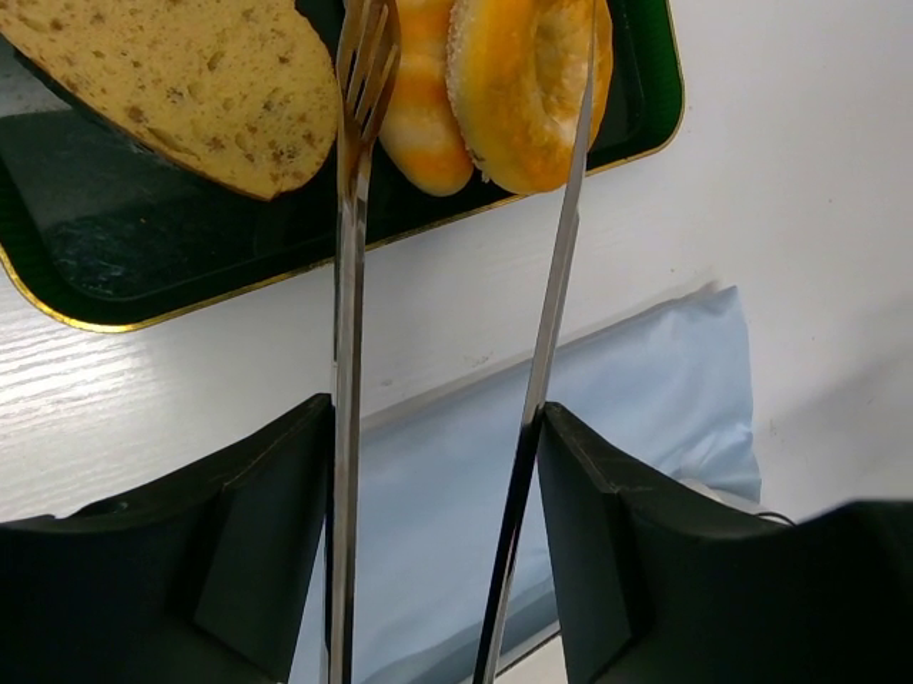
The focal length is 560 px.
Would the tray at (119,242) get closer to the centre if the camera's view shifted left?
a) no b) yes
b
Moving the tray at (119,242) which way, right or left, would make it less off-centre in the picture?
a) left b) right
b
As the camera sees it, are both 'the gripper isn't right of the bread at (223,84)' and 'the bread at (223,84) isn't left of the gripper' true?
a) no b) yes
a
